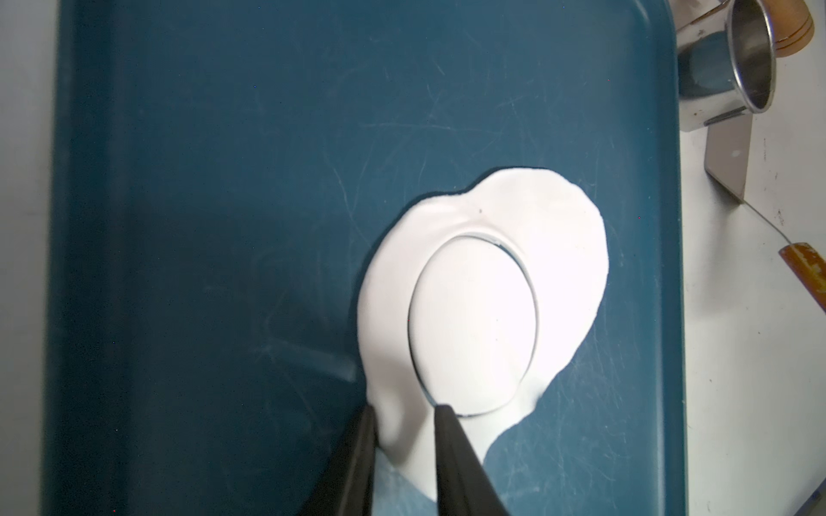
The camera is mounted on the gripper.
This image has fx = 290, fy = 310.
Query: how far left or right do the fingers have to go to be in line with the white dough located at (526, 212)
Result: right by 5.2 centimeters
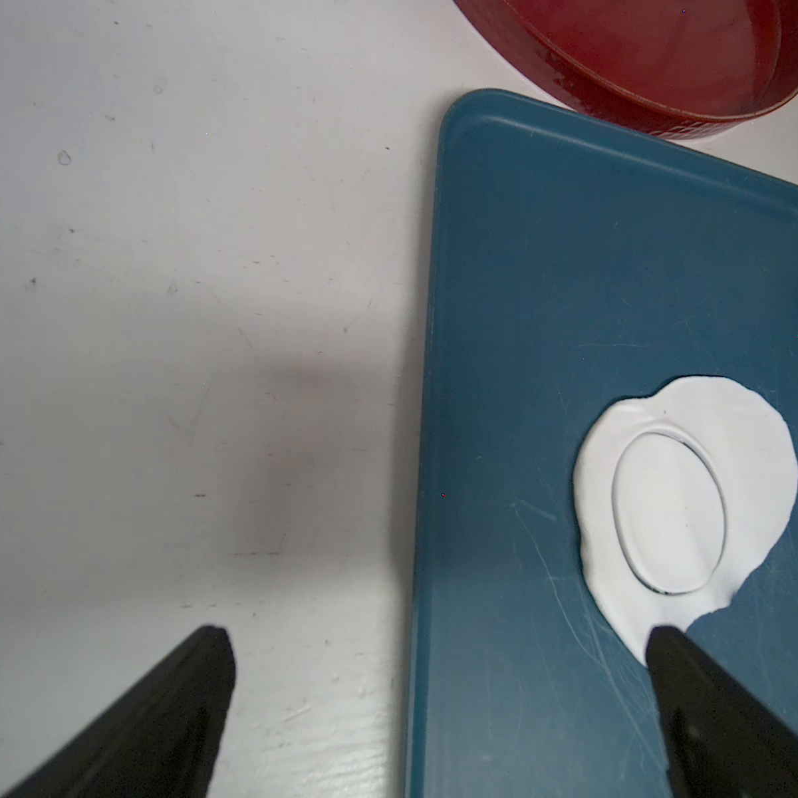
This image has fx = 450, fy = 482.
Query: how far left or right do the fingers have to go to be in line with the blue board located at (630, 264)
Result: right by 9.7 centimeters
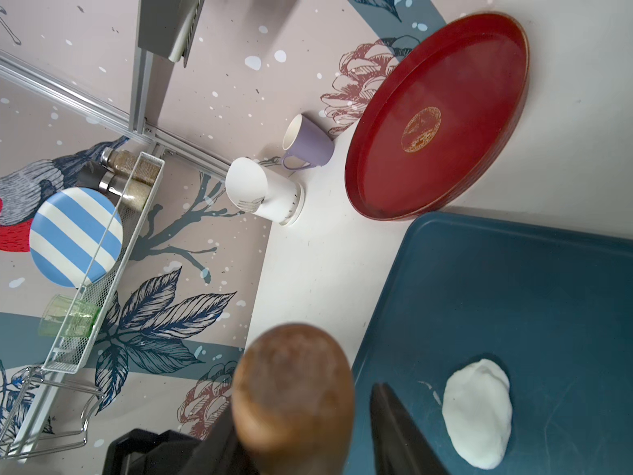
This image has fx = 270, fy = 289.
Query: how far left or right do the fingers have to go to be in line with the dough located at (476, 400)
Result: right by 14.1 centimeters
